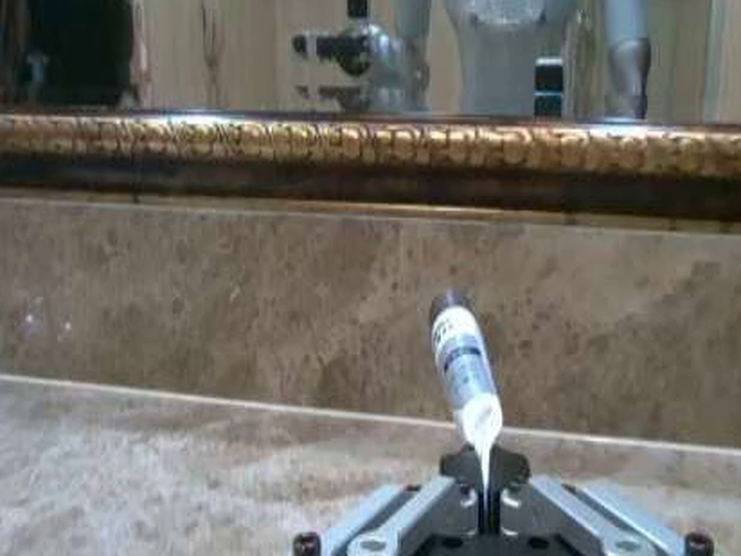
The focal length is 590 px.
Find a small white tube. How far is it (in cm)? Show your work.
Pixel: (464, 358)
Endpoints: (446, 394), (494, 382)
Span in pixels = √((494 - 446)² + (394 - 382)²) = 49 px
Actual span ≈ 1.9 cm
Distance = focal length · actual span / span in pixels = 590 · 1.9 / 49 = 22.9 cm
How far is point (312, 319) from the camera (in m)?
0.466
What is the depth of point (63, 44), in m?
1.314
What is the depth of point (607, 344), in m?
0.436
